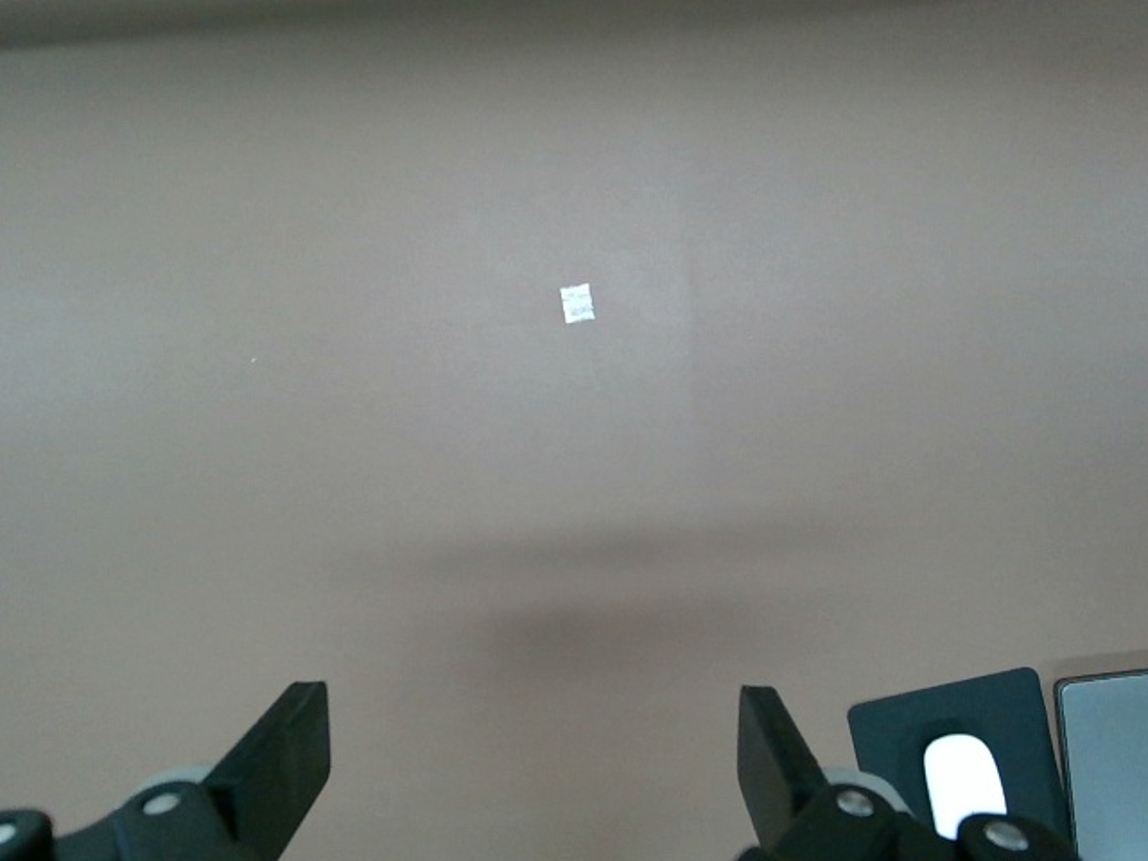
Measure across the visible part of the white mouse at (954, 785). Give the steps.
Physical size ≈ 5.8 cm
Edge pixels: (927, 792), (997, 776)
Size in pixels = sqrt((997 - 927)^2 + (792 - 776)^2) = 72 px
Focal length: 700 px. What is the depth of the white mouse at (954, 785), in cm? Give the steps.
Depth = focal length * physical size / size in pixels = 700 * 5.8 / 72 = 56.4 cm
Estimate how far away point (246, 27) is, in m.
0.567
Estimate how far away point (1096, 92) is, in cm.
54.4
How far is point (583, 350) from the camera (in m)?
0.576
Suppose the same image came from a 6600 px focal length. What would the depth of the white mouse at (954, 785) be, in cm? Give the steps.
Depth = focal length * physical size / size in pixels = 6600 * 5.8 / 72 = 531.7 cm
